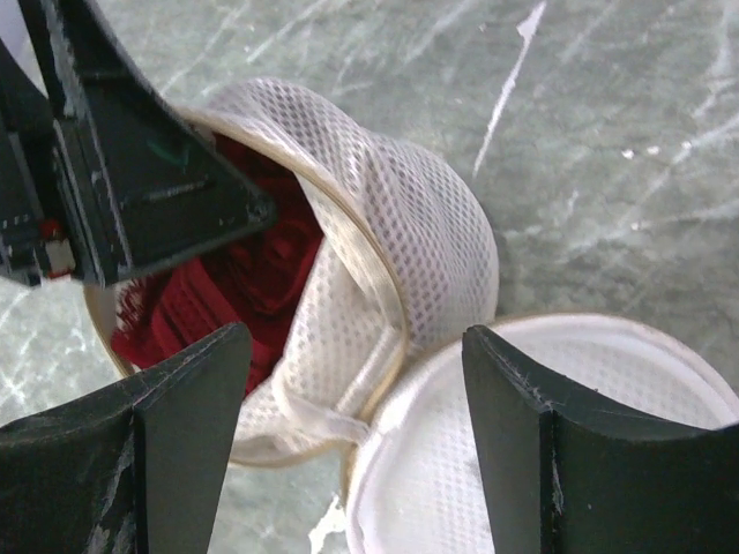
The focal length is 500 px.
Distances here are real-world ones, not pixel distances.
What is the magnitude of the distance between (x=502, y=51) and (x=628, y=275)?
0.138m

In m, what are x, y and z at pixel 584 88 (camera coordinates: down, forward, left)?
(-0.095, 0.249, -0.108)

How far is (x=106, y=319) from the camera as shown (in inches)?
8.26

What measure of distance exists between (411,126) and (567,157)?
0.090 metres

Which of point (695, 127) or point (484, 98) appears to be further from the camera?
point (484, 98)

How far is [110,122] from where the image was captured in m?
0.160

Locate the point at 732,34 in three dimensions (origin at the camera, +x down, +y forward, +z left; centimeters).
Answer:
(-11.1, 22.3, -16.5)

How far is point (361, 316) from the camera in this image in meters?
0.179

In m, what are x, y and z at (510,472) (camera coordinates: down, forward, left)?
(0.039, 0.099, -0.028)

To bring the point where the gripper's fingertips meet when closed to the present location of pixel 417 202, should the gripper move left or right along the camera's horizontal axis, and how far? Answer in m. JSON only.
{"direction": "right", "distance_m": 0.023}

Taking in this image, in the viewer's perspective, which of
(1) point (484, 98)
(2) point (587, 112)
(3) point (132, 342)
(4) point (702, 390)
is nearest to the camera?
(4) point (702, 390)

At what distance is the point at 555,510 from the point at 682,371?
13.2 centimetres

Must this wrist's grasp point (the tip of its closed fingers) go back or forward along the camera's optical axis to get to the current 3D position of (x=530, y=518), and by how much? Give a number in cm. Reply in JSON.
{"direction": "back", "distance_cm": 6.4}

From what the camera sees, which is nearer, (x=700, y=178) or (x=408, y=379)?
(x=408, y=379)

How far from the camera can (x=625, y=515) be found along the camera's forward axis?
5.6 cm

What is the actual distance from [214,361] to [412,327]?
0.085 meters

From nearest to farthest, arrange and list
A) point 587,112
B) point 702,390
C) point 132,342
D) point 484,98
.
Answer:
point 702,390 < point 132,342 < point 587,112 < point 484,98

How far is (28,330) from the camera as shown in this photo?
1.393 ft

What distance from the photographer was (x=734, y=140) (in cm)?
21.6

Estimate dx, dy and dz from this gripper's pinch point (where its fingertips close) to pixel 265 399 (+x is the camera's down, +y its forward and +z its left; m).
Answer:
(0.028, 0.039, 0.035)

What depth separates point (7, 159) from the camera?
14.8 centimetres

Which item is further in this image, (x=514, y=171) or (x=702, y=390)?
(x=514, y=171)

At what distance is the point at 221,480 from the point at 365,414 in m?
0.074

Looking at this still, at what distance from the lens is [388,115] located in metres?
0.298

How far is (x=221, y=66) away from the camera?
1.214 feet

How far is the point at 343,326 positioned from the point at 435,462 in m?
0.067

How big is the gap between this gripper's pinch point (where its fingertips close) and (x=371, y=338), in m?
0.033
